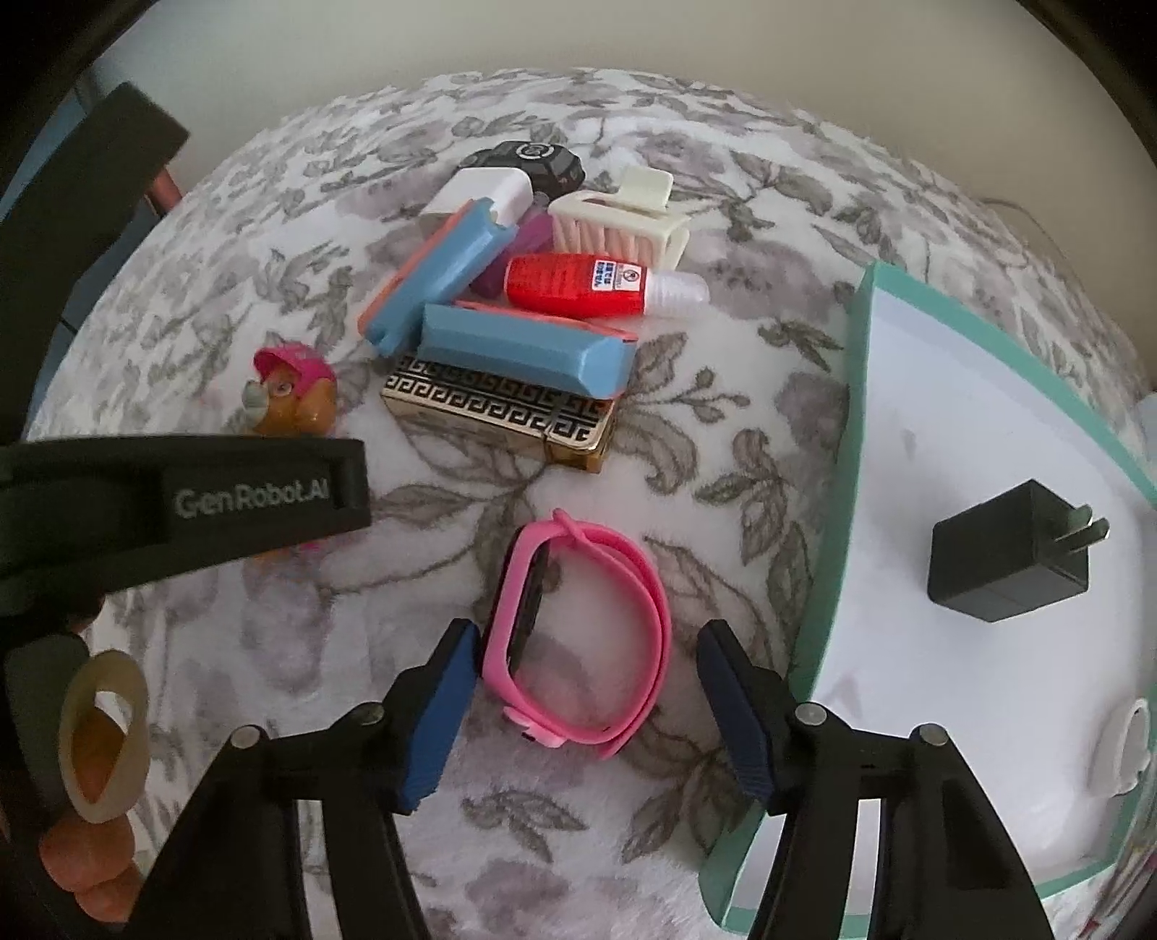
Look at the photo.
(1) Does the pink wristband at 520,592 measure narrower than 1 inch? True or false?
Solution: False.
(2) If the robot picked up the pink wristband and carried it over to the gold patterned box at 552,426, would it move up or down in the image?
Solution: Up.
